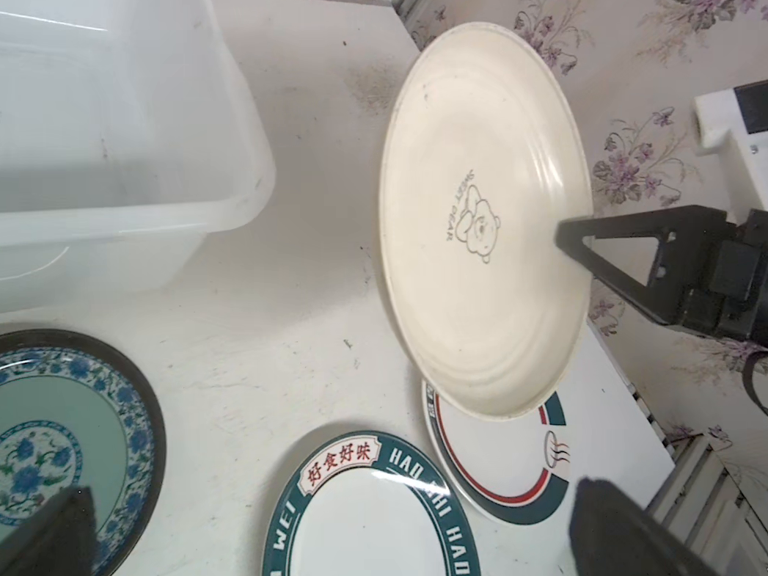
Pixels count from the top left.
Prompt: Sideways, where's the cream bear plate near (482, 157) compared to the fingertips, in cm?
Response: 8.4 centimeters right or so.

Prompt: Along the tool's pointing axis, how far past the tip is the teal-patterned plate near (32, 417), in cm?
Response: About 16.2 centimeters along the axis.

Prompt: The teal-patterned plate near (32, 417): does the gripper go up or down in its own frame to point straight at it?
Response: Move the gripper down.

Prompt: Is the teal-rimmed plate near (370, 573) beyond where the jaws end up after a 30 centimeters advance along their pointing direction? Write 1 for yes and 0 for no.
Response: 0

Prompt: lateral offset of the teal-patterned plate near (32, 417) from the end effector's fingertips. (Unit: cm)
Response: From here, 19.0 centimeters left.

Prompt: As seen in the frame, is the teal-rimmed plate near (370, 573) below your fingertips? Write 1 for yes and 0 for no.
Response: 1.

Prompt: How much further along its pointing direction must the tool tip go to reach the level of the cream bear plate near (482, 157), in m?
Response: It's 0.215 meters.

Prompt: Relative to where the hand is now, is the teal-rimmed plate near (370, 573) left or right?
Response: For the teal-rimmed plate near (370, 573), it's right.

